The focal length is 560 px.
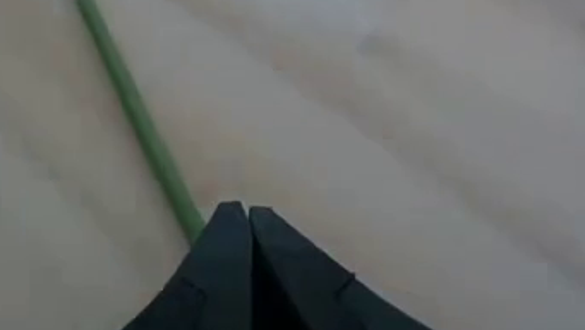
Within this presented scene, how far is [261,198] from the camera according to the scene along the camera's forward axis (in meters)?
0.138

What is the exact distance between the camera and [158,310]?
0.213ft

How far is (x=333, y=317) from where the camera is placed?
67 millimetres

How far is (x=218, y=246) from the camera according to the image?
3.36 inches

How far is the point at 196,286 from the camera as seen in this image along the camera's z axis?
72 mm

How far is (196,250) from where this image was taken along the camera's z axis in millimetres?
83

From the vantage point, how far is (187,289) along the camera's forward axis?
7.0cm
